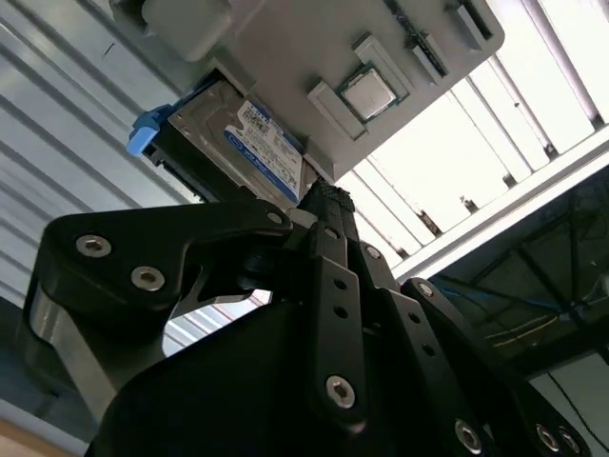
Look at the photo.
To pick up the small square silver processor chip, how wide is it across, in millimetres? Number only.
30
